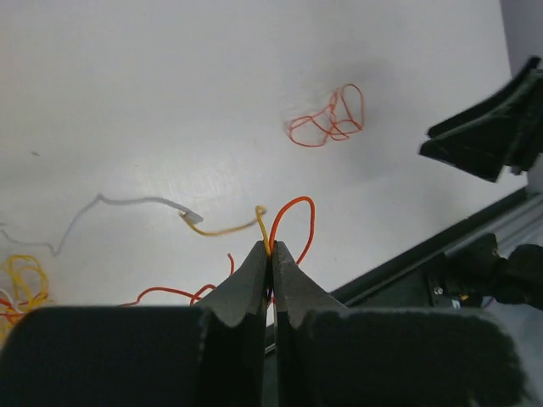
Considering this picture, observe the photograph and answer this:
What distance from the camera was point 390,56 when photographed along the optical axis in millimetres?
498

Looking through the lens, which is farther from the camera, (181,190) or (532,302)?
(532,302)

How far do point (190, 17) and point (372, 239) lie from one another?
37.8cm

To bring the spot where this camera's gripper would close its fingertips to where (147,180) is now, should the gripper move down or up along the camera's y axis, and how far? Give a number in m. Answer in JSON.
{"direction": "up", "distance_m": 0.051}

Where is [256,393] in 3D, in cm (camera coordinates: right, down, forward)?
(-0.2, 3.9, 7.0)

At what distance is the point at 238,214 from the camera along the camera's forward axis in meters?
0.402

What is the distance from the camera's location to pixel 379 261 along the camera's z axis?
505 millimetres

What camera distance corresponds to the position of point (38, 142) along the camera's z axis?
1.028 feet

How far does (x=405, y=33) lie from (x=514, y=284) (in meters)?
0.414

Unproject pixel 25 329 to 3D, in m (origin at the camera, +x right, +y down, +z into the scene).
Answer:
(-0.023, 0.011, 0.032)

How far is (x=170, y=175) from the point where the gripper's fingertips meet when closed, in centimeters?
24.7

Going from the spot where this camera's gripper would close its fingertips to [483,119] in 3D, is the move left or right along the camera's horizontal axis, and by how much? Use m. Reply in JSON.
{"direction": "right", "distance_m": 0.200}

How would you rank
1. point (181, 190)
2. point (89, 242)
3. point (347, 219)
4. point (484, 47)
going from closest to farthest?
point (89, 242) < point (181, 190) < point (347, 219) < point (484, 47)

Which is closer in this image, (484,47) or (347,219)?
(347,219)

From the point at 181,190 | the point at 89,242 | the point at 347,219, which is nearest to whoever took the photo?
the point at 89,242

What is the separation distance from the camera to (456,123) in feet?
1.055

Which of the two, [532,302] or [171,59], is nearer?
[171,59]

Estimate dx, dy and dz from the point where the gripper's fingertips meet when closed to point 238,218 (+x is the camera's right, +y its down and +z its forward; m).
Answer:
(-0.034, -0.009, 0.253)

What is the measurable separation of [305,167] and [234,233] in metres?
0.127

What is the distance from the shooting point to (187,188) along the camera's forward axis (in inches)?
14.72

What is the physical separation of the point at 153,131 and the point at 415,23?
1.483 feet

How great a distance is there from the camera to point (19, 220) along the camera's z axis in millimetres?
311

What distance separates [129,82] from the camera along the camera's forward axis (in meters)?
0.344

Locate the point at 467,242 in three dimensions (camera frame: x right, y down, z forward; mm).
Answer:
(353, 54, 582)

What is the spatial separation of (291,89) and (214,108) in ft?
0.352

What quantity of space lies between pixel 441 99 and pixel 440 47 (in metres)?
0.090

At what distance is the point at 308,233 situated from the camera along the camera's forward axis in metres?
0.446
